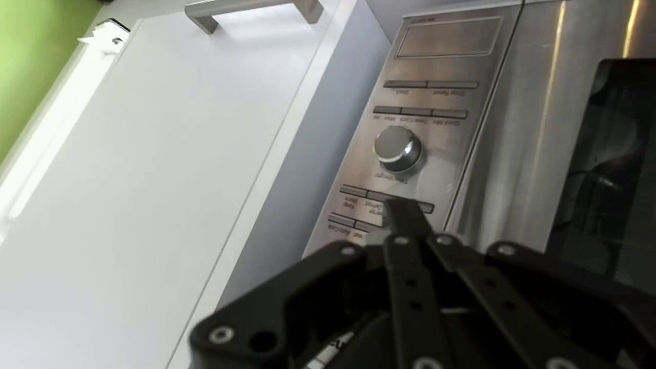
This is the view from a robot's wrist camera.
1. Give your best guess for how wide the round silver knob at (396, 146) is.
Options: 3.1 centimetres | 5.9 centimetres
3.1 centimetres
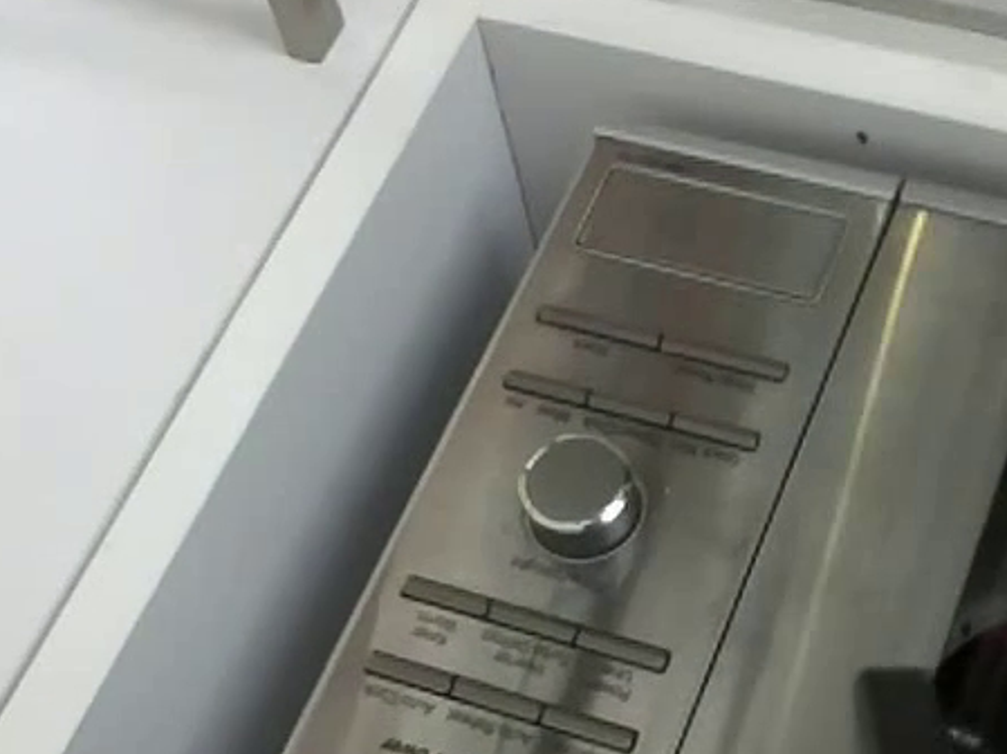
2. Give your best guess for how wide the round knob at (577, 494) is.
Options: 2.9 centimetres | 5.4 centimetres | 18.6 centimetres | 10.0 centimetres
2.9 centimetres
